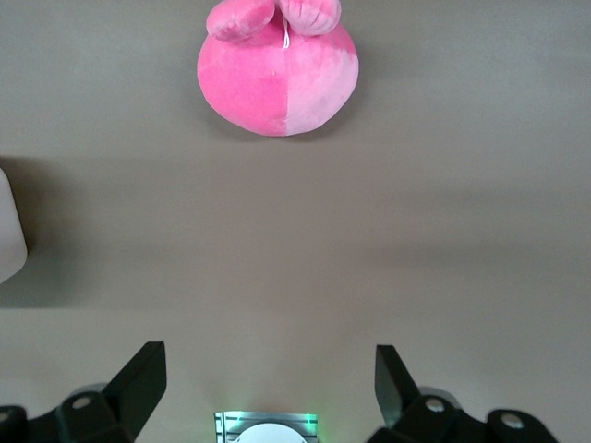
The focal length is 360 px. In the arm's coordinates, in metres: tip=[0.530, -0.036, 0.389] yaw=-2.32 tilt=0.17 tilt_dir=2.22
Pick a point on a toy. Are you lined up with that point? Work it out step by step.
Toy: at (278, 64)
Spot straight below the gripper: (295, 189)
Offset right in the picture ~ -0.012 m
Offset up in the picture ~ 0.158 m
Picture right, in the arm's axes = (cos(yaw), sin(yaw)) = (cos(-2.32), sin(-2.32)) = (-0.681, -0.732)
Picture up, in the arm's axes = (-sin(yaw), cos(yaw)) = (0.732, -0.681)
Move = offset right * picture right + offset up * picture up = -0.012 * (-0.681, -0.732) + 0.158 * (0.732, -0.681) = (0.124, -0.099) m
Goal = tip + move = (0.530, -0.036) + (0.124, -0.099) = (0.654, -0.135) m
Distance to move = sqrt(0.124**2 + (-0.099)**2) = 0.159 m
Lined up (within 0.02 m)? 0.159 >= 0.02, so no
